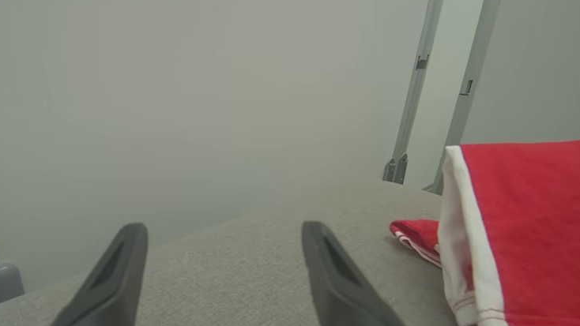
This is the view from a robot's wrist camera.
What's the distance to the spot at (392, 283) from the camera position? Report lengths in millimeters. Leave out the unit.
320

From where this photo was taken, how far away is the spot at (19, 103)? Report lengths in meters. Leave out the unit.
0.455

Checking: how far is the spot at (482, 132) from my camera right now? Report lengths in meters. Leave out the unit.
1.008

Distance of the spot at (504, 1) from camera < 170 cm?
yes

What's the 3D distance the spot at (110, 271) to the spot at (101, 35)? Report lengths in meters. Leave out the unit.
0.521

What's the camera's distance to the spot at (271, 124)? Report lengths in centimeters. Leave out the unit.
78.1

